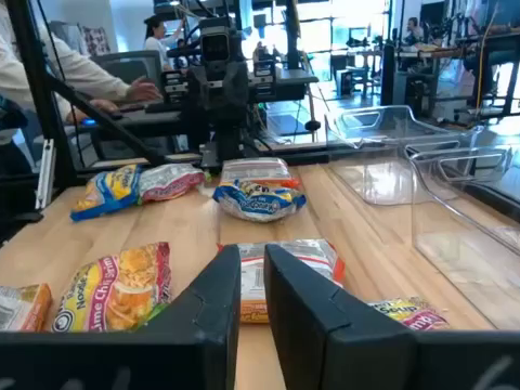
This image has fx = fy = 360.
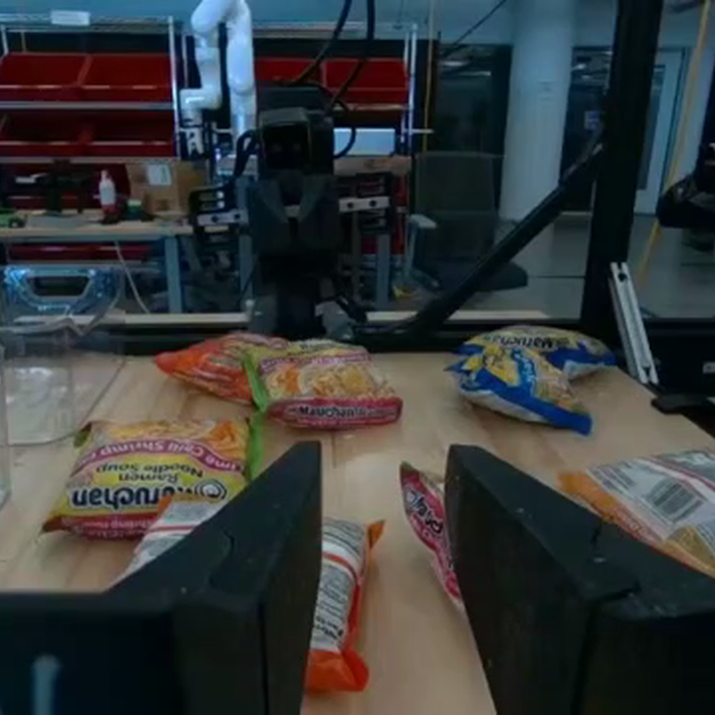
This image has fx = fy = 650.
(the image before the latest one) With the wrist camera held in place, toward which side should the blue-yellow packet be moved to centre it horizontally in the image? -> right
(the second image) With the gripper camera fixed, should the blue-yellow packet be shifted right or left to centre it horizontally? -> left
